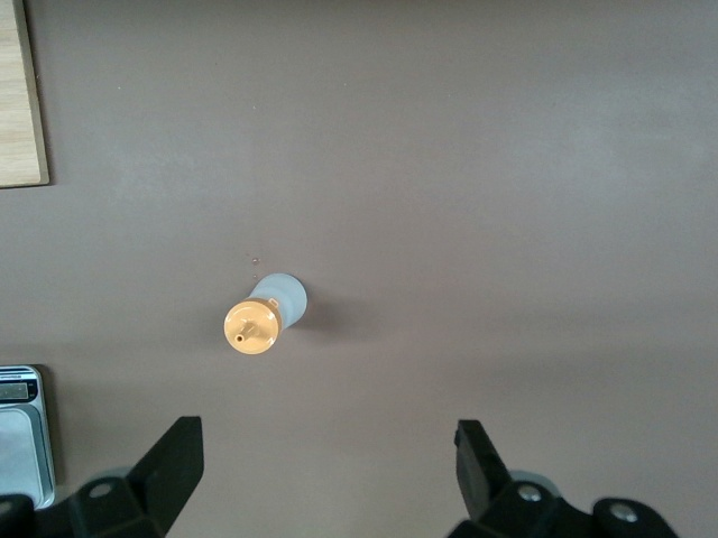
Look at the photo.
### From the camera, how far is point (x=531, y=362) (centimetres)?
57.6 cm

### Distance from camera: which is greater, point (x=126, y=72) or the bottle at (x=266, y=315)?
Point (x=126, y=72)

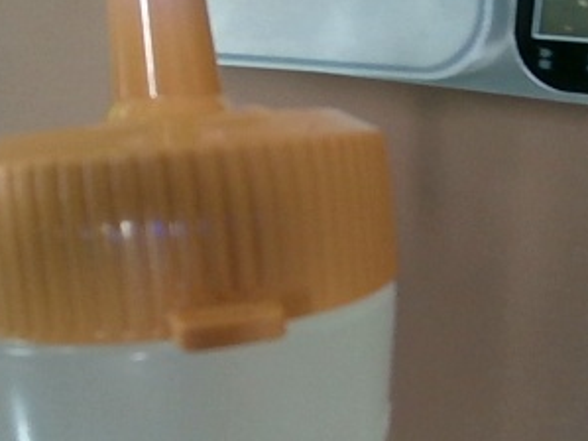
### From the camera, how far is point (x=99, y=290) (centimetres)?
7.4 cm

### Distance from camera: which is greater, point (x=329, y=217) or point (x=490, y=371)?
Point (x=490, y=371)

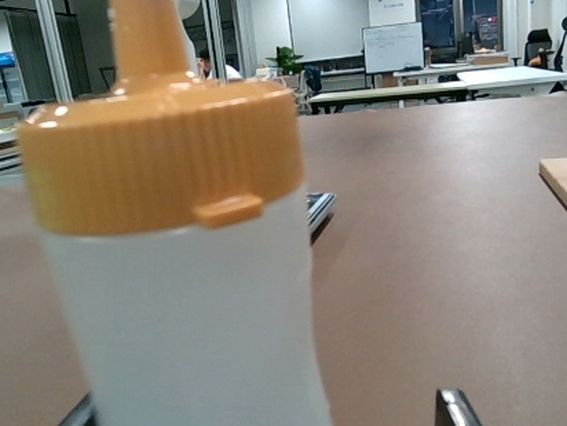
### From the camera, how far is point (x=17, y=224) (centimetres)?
71.1 cm

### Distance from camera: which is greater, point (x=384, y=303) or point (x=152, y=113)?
Point (x=384, y=303)

